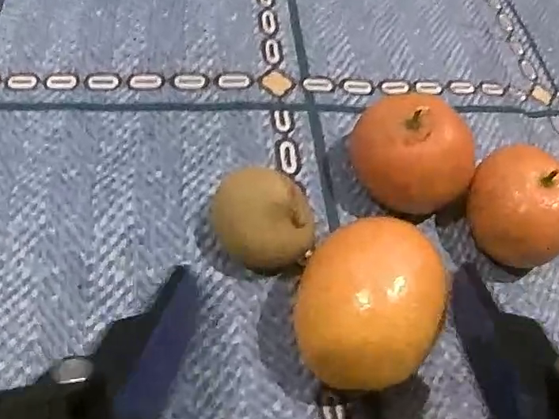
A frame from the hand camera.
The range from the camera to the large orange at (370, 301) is 102 mm.
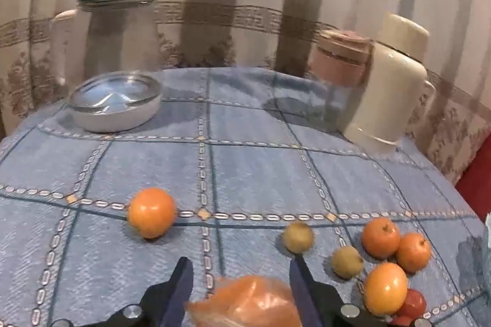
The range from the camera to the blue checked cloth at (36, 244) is 153 mm.
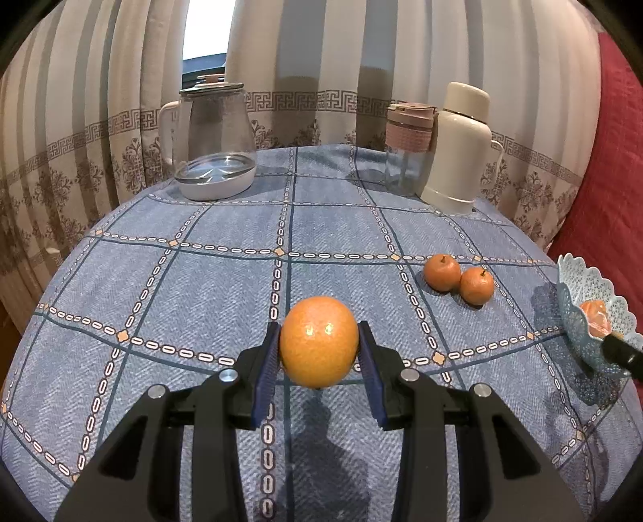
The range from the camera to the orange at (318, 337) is 99 mm.
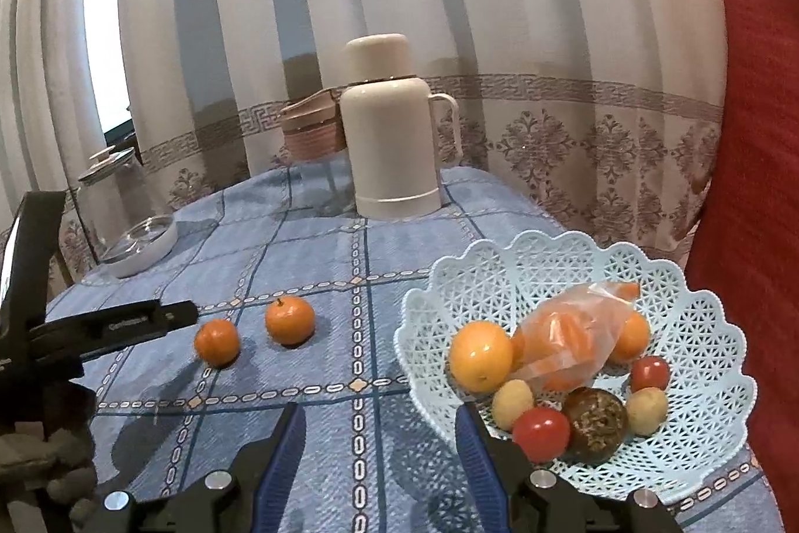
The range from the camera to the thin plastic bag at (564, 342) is 163 mm.
